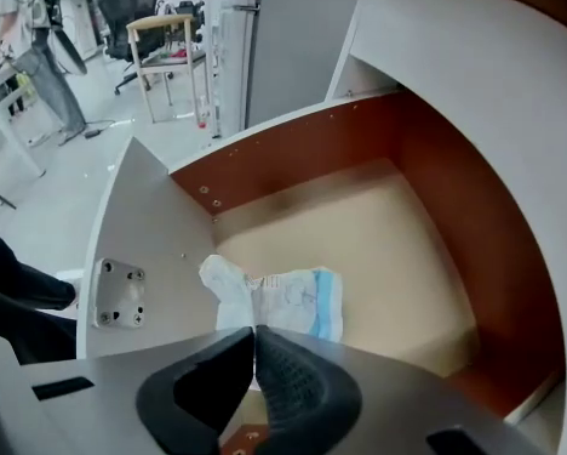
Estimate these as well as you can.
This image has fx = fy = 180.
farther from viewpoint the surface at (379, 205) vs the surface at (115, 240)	surface at (379, 205)
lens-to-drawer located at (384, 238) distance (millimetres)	235
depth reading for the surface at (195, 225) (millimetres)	236
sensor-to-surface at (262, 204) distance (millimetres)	285
